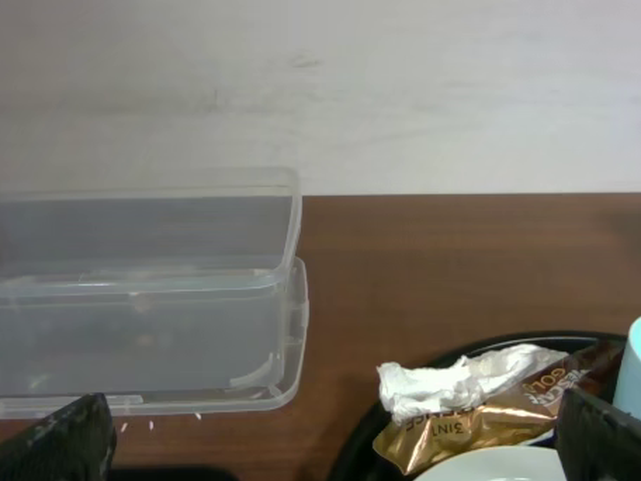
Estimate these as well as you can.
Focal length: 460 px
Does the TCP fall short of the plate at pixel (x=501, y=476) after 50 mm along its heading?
Yes
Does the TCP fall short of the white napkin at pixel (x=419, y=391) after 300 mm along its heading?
No
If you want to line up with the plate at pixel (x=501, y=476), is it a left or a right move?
right
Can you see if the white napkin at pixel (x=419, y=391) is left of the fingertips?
No
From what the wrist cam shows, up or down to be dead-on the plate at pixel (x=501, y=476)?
down
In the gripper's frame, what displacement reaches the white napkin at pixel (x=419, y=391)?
Right: 49 mm, down: 123 mm, forward: 140 mm
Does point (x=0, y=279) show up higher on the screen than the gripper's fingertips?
Yes
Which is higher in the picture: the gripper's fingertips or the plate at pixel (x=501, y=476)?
The gripper's fingertips
